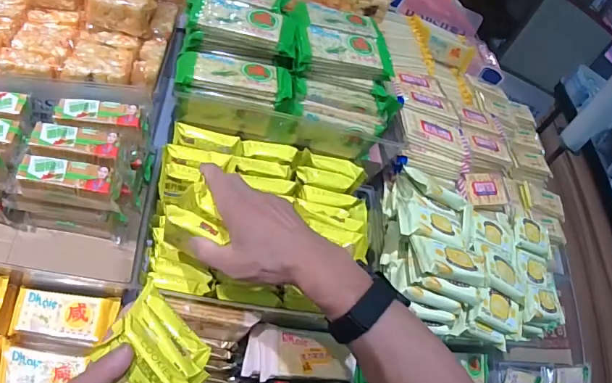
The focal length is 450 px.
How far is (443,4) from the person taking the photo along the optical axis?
4.750 feet

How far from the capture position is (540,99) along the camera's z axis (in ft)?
3.574

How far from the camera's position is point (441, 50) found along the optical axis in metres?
0.878

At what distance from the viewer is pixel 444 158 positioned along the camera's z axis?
62.1cm

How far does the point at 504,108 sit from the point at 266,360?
79.4 centimetres

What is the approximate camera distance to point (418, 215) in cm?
53.9

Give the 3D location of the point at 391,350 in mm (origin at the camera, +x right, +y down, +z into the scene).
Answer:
(72, 124, 340)

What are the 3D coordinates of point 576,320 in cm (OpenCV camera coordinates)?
(64.4, 25.9, 86.7)

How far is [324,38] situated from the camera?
21.49 inches

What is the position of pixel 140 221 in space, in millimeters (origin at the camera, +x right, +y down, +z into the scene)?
(-193, 33, 497)

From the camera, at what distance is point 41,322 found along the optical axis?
427mm

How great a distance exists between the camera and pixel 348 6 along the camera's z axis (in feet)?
2.186

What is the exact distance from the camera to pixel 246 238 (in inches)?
15.17
